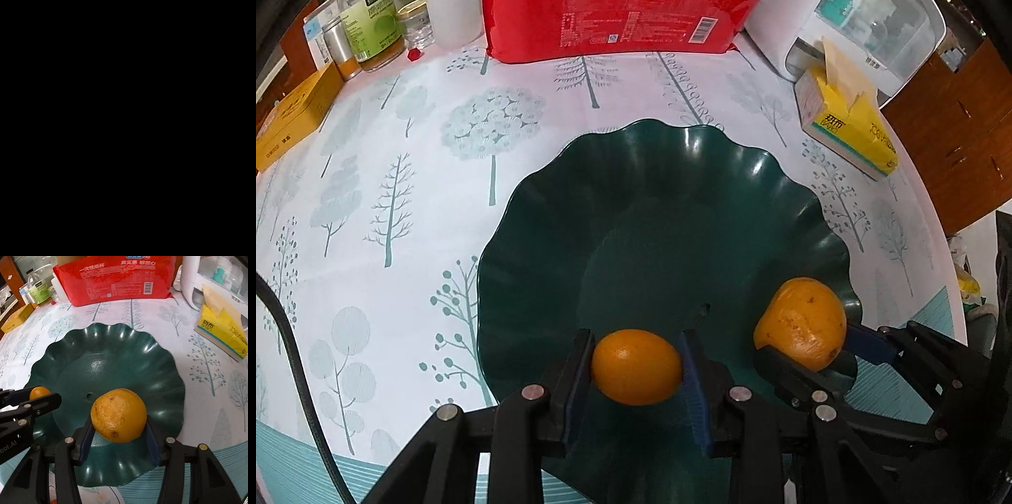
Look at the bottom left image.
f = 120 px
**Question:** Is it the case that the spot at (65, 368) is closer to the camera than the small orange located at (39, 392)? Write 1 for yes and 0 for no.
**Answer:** 0

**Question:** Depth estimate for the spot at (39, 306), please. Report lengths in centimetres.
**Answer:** The camera is separated from the spot at (39, 306) by 31.4 centimetres.

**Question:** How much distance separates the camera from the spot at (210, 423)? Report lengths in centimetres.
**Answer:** The camera is separated from the spot at (210, 423) by 13.0 centimetres.

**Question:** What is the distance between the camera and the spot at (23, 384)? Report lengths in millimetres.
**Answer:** Along the camera's viewing axis, the spot at (23, 384) is 176 millimetres out.

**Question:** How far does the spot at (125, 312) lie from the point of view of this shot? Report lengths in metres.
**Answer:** In camera coordinates, the spot at (125, 312) has a depth of 0.232 metres.

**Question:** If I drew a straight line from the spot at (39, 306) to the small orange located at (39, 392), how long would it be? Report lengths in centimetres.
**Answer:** Between the spot at (39, 306) and the small orange located at (39, 392), the distance is 44.9 centimetres.

